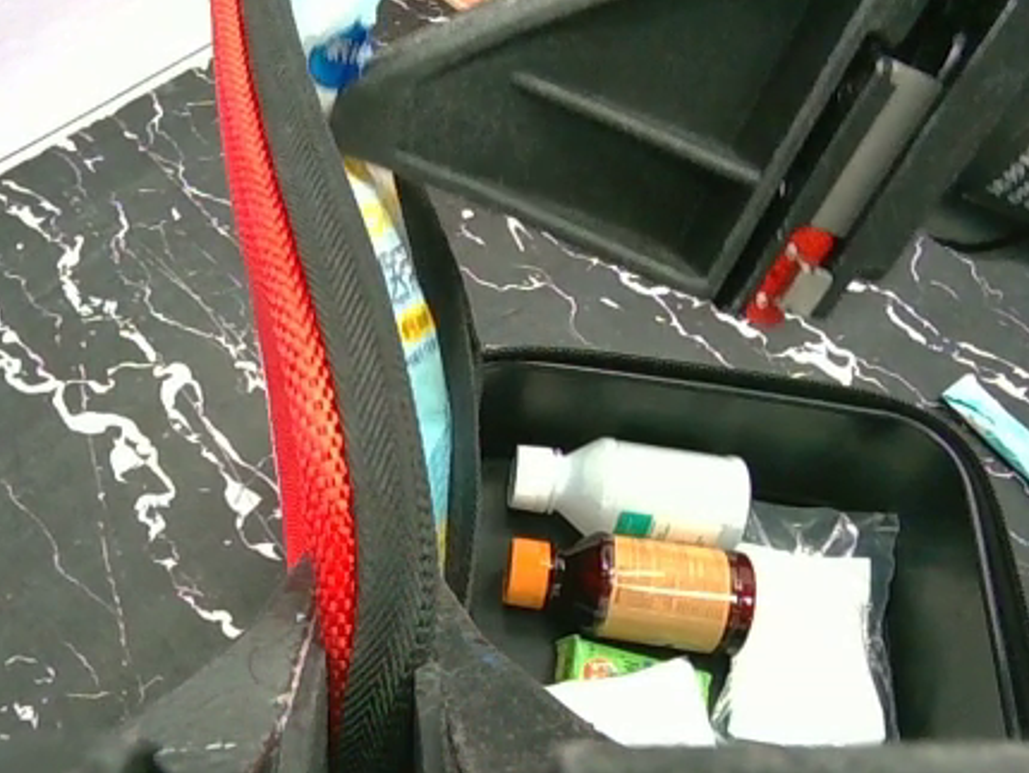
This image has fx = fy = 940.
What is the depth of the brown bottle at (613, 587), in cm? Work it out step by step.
Physical span ~ 10.0 cm
Edges: (506, 572), (752, 607)
Span in pixels = sqrt((752 - 506)**2 + (607 - 572)**2) = 248 px
Distance from the camera = focal length * physical span / span in pixels = 940 * 10.0 / 248 = 37.9 cm
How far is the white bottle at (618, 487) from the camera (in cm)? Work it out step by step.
Physical span ~ 10.3 cm
Edges: (510, 475), (750, 503)
Span in pixels = sqrt((750 - 510)**2 + (503 - 475)**2) = 242 px
Distance from the camera = focal length * physical span / span in pixels = 940 * 10.3 / 242 = 40.0 cm
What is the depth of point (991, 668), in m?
0.337
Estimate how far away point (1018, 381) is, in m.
0.488
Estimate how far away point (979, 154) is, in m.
0.166
